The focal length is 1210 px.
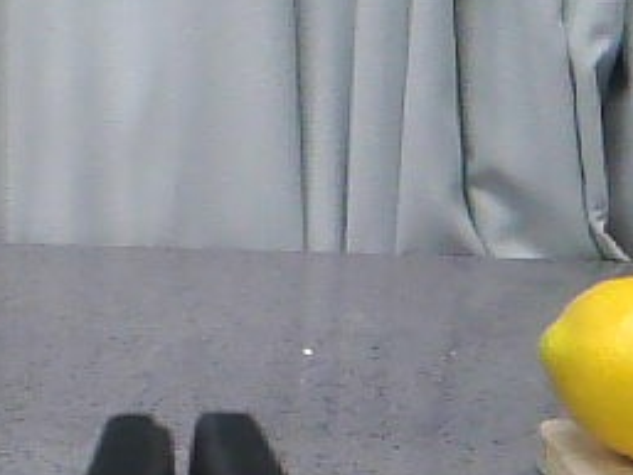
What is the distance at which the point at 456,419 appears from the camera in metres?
0.526

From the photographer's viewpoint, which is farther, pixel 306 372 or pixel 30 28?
pixel 30 28

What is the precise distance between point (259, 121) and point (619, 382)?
40.1cm

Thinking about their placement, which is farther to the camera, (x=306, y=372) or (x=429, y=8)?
(x=429, y=8)

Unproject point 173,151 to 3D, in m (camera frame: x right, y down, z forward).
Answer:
(-0.092, -0.055, 0.777)

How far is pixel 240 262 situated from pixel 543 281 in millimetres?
181

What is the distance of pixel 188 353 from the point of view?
0.584 m

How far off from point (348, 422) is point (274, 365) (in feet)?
0.235

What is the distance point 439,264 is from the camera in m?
0.774

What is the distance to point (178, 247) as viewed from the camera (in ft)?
2.563

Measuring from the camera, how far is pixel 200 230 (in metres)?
0.789

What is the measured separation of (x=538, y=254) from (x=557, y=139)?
0.081 meters

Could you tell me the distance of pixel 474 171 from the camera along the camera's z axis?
807 mm

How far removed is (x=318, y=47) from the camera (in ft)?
2.562

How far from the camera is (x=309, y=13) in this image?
30.64 inches

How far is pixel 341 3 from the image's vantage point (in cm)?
76.8

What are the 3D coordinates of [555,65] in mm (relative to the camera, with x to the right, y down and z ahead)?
(146, -107, 763)

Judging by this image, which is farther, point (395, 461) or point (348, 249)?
point (348, 249)

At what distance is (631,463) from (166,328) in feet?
0.838

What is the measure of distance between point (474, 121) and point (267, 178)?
13.9cm

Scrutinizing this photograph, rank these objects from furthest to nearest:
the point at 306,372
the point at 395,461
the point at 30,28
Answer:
the point at 30,28
the point at 306,372
the point at 395,461

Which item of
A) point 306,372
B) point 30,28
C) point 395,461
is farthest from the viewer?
point 30,28

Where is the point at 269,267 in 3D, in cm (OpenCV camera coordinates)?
(-2.9, 1.8, 74.6)
